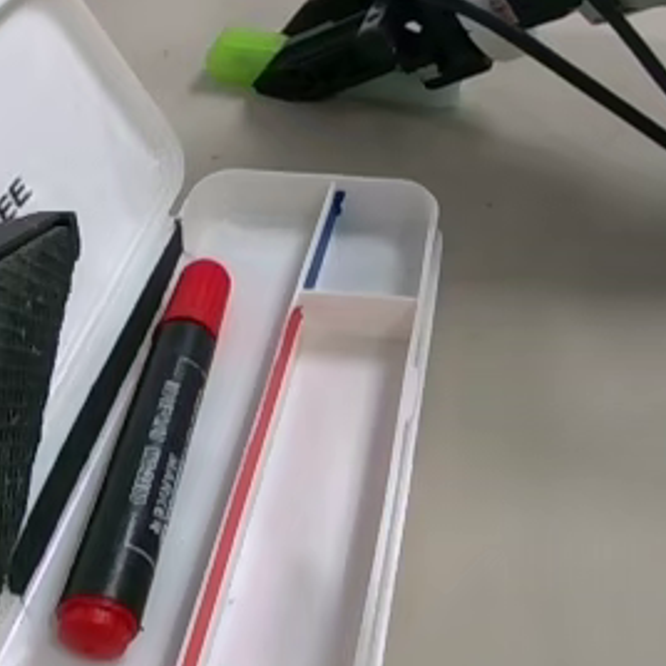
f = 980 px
Prompt: 0.03 meters wide hole, the marker at pixel (115, 565) pass or not
Response: yes

Prompt: Estimate depth: the marker at pixel (115, 565).
Response: 0.212 meters

